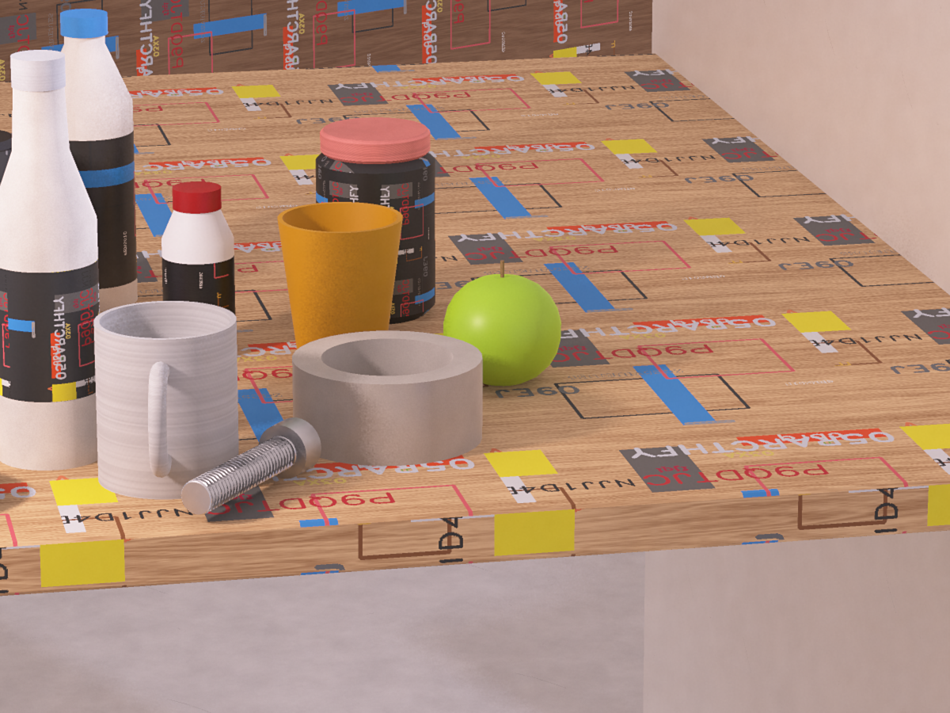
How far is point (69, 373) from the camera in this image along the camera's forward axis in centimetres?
217.2

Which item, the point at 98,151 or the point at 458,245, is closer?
the point at 98,151

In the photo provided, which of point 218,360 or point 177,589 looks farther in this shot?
point 177,589

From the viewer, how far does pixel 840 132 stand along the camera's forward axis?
108.56 inches

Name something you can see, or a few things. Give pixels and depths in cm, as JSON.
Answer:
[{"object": "bottle", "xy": [46, 280], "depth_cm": 215.3}, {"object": "bolt", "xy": [256, 466], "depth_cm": 212.5}]

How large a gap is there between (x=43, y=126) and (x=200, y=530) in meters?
0.245

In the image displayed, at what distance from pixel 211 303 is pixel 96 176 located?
149 mm

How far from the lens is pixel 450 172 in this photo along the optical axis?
112.70 inches

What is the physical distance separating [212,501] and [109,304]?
44.0 cm

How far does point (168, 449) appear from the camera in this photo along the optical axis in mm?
2127

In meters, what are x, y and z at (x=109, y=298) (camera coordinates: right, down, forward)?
(-0.235, -0.037, 2.500)

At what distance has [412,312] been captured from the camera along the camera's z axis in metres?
2.470

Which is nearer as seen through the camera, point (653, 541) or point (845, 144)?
point (653, 541)

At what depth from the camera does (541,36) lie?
23.090ft

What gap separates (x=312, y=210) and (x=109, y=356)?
0.312 metres

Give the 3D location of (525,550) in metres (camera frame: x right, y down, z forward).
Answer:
(0.027, 0.106, 2.126)

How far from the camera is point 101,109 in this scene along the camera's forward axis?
2.464 meters

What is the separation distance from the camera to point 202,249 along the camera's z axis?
2.368 meters
